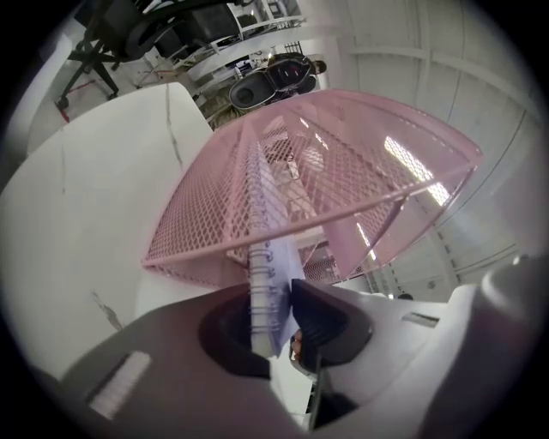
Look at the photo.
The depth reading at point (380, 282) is 10.4 ft.
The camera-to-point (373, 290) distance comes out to 11.6 ft.
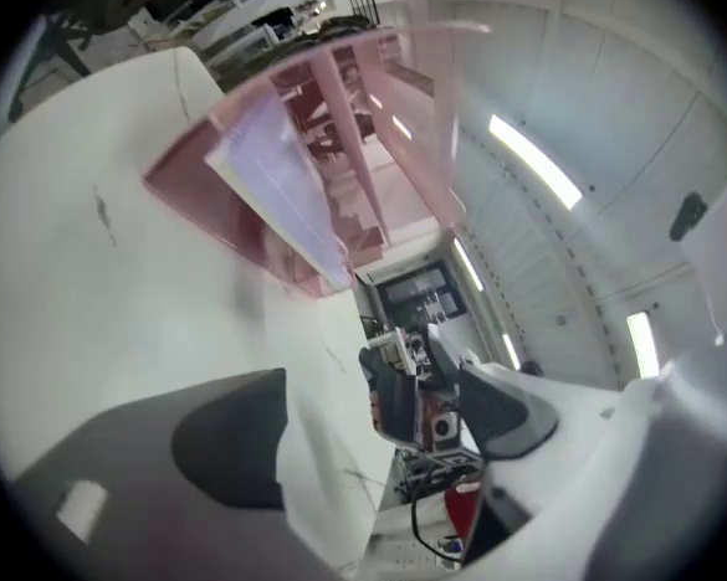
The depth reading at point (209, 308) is 0.4 ft.
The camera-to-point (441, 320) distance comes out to 15.6 ft.
